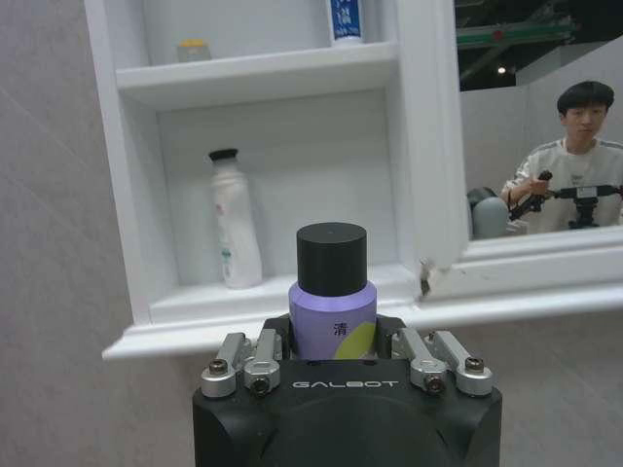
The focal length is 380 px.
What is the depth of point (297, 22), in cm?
43.7
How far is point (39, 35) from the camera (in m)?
0.444
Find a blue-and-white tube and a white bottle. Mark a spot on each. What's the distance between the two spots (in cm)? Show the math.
Blue-and-white tube: at (344, 18), depth ≈ 39.0 cm
White bottle: at (238, 223), depth ≈ 40.4 cm
Difference in the image plane ≈ 23.7 cm
Depth difference = 40.4 − 39.0 = 1.4 cm
Distance = √(difference in the image plane² + depth difference²) = √(23.7² + 1.4²) = 23.7 cm
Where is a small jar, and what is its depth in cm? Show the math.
Position in the image: (195, 50)
Edge pixels: (177, 50), (208, 50)
Apparent size = 208 − 177 = 31 px
True size ≈ 3.2 cm
Distance from the camera = focal length × true size ÷ apparent size = 380 × 3.2 ÷ 31 = 39.2 cm
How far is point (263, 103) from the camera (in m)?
0.446
